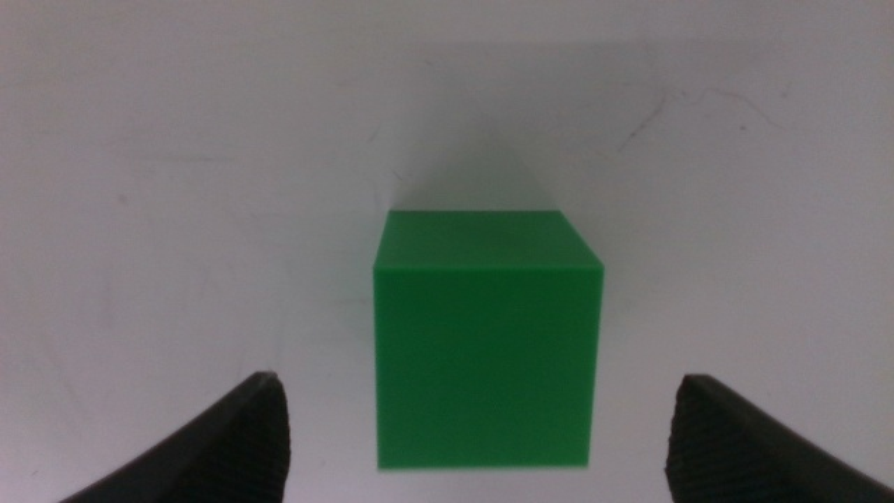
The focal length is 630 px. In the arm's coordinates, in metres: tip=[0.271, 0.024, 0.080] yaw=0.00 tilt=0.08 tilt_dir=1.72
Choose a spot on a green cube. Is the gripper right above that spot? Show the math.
Green cube: pixel (486, 336)
Spot straight below the gripper: (478, 369)
Gap right in the image ≈ 0.001 m
Gap up in the image ≈ 0.008 m
Image right, in the arm's axes = (cos(yaw), sin(yaw)) = (cos(0.00), sin(0.00)) = (1.000, 0.000)
Image up, in the arm's axes = (-sin(yaw), cos(yaw)) = (0.000, 1.000)
Move = gap right × image right + gap up × image up = 0.001 × (1.000, 0.000) + 0.008 × (0.000, 1.000) = (0.001, 0.008) m
New position = tip + move = (0.271, 0.024) + (0.001, 0.008) = (0.272, 0.032) m
Length of the move = √(0.001² + 0.008²) = 0.008 m
Lined up (within 0.02 m)? 0.008 < 0.02, so yes
